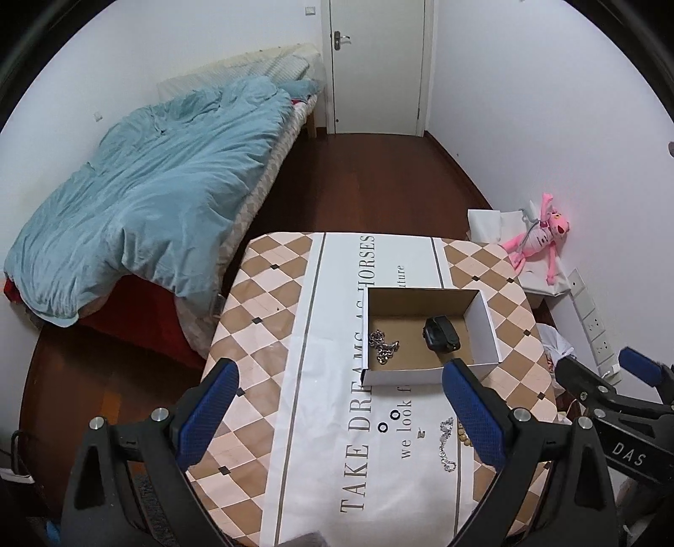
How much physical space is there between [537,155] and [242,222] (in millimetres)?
1163

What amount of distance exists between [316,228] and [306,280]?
2.786 ft

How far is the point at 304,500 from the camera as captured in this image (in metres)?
0.235

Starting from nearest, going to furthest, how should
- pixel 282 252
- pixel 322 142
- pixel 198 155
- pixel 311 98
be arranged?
1. pixel 282 252
2. pixel 198 155
3. pixel 311 98
4. pixel 322 142

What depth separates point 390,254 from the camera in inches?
19.26

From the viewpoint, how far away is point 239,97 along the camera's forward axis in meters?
1.169

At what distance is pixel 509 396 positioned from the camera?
30.4 cm

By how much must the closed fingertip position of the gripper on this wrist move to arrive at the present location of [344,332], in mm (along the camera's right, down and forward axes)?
(9, 35, 257)

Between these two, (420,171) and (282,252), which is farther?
(420,171)

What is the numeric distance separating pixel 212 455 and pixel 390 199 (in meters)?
1.438

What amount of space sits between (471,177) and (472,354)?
1508 millimetres

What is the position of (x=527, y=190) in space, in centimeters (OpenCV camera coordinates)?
(85.0, -43.1, 87.7)

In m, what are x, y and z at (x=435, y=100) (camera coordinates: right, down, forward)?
(0.841, -1.621, 1.710)

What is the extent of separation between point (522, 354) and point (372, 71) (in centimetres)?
234.4

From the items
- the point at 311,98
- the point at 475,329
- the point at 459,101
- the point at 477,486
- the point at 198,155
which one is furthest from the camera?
the point at 311,98

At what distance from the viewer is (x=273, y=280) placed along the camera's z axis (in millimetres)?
454

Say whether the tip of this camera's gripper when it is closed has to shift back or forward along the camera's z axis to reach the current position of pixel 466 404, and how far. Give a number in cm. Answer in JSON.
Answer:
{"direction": "back", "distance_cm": 4.7}

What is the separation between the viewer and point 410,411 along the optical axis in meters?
0.308

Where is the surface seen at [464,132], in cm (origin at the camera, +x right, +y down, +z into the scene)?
(85.5, -105.5, 138.7)

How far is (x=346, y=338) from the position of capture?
0.381 m

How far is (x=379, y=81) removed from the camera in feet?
5.615

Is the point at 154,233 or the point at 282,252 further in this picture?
the point at 282,252

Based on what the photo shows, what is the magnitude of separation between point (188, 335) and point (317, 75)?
2140mm

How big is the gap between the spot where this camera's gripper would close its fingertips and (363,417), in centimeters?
22.5

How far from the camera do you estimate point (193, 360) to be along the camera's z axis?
55.2 cm

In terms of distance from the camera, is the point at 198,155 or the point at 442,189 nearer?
the point at 198,155

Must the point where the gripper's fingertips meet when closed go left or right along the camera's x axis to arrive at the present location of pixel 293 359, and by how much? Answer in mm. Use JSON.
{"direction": "left", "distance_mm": 66}
